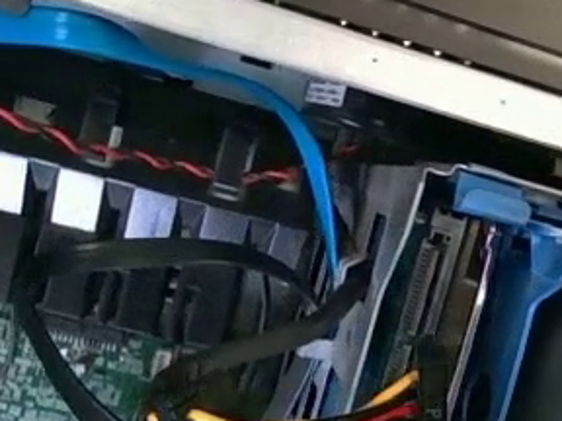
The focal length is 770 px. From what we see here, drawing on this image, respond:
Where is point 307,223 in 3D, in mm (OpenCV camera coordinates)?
(8, 4, 225)

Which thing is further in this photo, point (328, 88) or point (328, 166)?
point (328, 166)

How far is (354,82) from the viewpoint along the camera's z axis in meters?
0.15

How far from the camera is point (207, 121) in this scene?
0.22 metres

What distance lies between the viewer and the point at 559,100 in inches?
6.23

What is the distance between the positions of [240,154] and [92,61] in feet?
0.15

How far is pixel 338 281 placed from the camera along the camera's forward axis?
8.19 inches

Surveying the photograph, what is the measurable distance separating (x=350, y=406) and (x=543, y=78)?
89 millimetres

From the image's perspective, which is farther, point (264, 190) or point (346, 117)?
point (264, 190)

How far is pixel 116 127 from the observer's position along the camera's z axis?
8.56 inches

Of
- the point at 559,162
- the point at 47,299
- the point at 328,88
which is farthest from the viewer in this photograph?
the point at 47,299

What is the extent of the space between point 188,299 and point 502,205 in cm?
10.6

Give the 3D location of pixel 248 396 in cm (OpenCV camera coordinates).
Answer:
(-1.0, 6.1, 25.2)

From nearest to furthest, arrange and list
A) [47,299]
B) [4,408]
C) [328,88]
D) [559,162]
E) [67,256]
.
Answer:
[559,162] → [328,88] → [67,256] → [47,299] → [4,408]

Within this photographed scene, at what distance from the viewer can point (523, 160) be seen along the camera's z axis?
7.04 inches

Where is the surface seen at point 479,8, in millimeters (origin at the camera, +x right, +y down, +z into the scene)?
(40, -41, 154)

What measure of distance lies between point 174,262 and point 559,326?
11.7cm

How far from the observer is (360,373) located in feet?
0.61

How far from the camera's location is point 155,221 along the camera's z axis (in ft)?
0.74

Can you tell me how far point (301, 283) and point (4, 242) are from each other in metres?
0.09

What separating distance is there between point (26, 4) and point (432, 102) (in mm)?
82

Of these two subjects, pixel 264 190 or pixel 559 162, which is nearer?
pixel 559 162

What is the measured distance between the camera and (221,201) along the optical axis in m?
0.22
